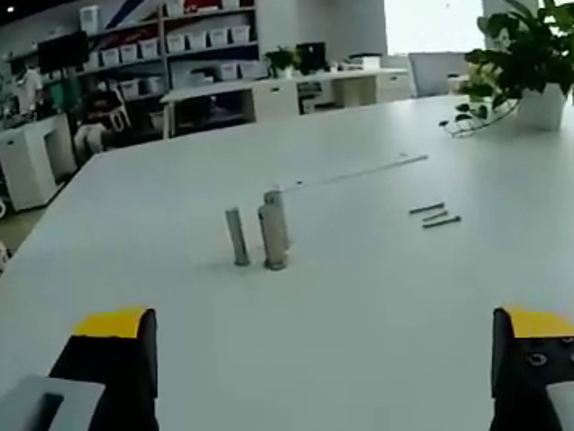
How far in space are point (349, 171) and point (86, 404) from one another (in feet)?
1.82

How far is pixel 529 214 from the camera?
0.36 meters

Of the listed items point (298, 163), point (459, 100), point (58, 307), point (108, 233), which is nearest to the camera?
point (58, 307)

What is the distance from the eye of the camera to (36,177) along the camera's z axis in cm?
262.5

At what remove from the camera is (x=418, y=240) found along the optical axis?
358 mm

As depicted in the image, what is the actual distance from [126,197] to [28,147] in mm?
2982

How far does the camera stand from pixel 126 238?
0.43m

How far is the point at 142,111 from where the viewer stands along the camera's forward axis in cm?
489.2

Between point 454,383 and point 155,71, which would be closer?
point 454,383

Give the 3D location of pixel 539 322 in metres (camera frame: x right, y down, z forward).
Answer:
(0.080, 0.039, 0.085)

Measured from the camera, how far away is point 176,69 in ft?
15.94

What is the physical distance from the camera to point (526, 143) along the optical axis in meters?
0.61

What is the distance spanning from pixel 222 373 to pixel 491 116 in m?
0.97

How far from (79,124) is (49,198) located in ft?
4.90

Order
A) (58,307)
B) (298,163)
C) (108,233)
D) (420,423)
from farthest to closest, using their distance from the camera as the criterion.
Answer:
(298,163), (108,233), (58,307), (420,423)

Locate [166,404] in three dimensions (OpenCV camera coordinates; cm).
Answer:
(-8.6, 13.6, 20.3)

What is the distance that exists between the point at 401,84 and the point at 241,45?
3039 millimetres

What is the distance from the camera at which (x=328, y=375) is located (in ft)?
0.72

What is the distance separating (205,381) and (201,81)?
540.8cm

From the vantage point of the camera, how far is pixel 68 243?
427 mm

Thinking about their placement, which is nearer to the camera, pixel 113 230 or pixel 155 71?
pixel 113 230

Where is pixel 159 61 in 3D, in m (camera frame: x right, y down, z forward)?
(-2.080, -2.354, 4.745)

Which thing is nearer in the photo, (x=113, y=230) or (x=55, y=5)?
(x=113, y=230)
